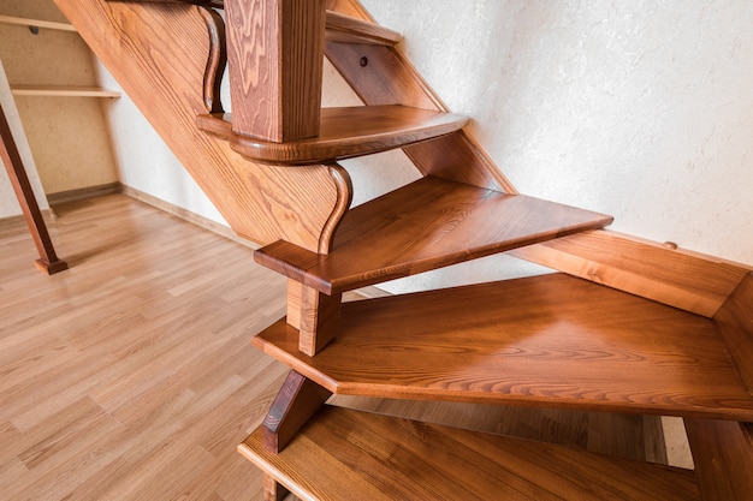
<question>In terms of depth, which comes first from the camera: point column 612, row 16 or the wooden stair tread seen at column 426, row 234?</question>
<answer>The wooden stair tread seen at column 426, row 234</answer>
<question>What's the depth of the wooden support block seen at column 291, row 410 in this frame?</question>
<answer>93.3 cm</answer>
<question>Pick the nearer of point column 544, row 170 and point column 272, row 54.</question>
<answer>Point column 272, row 54</answer>
